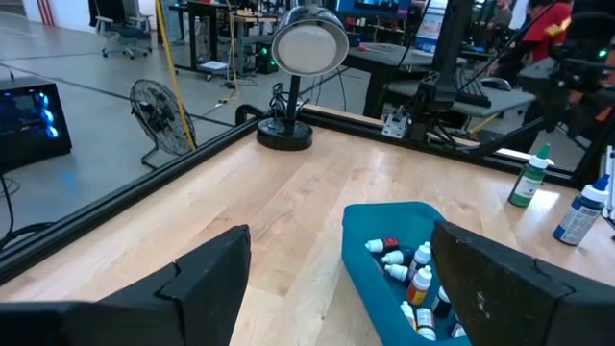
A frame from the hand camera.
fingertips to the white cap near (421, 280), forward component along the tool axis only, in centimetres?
17.8
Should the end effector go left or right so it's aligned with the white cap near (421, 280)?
right
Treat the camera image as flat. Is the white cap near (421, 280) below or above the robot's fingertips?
below
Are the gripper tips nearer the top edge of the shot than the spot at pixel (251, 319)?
yes
